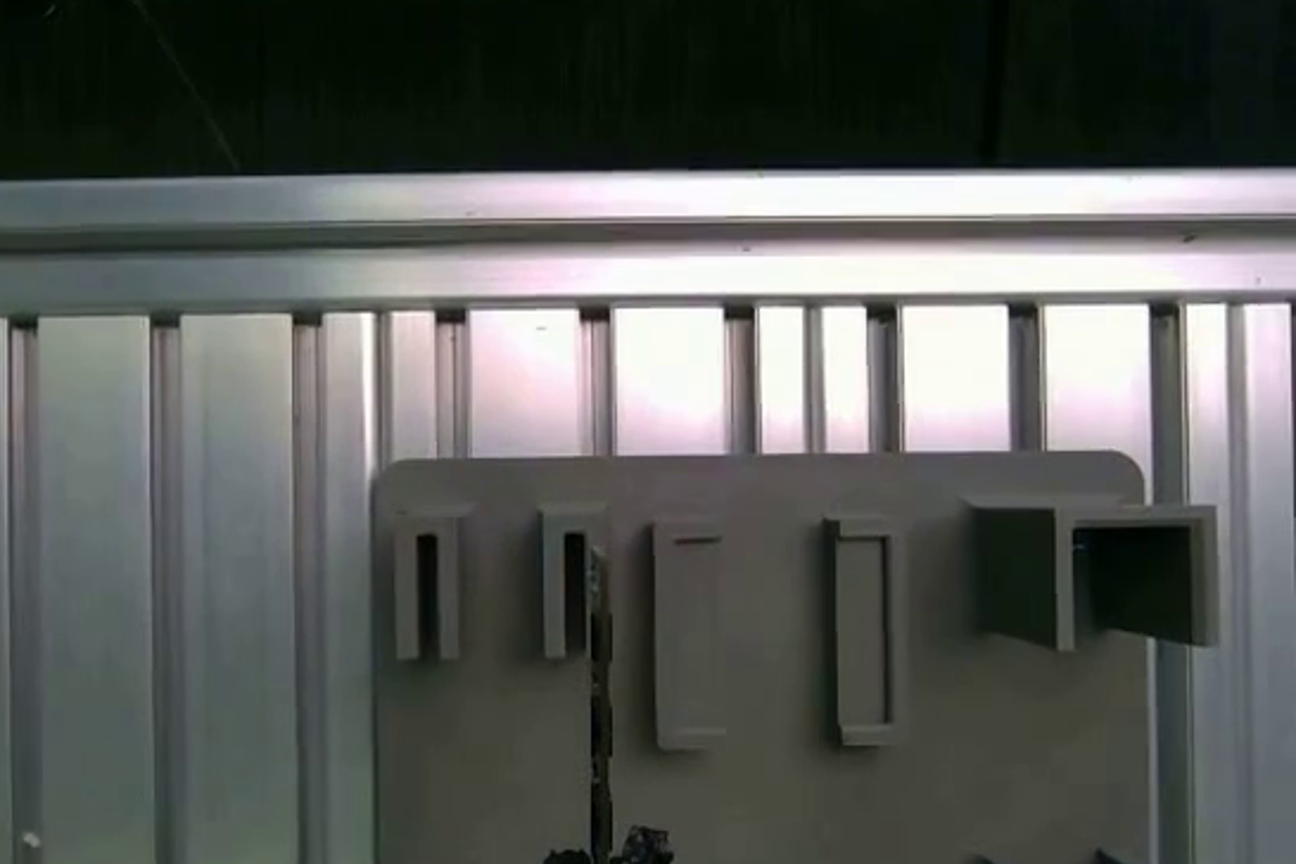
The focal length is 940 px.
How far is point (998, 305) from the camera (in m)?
0.261
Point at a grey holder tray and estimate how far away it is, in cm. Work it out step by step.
Location: (881, 668)
Endpoints: (378, 751), (1147, 751)
Apparent size = 1147 - 378 = 769 px
Physical size ≈ 20.9 cm
Distance = focal length * physical size / apparent size = 940 * 20.9 / 769 = 25.5 cm
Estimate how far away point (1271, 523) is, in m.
0.260
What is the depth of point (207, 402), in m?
0.259
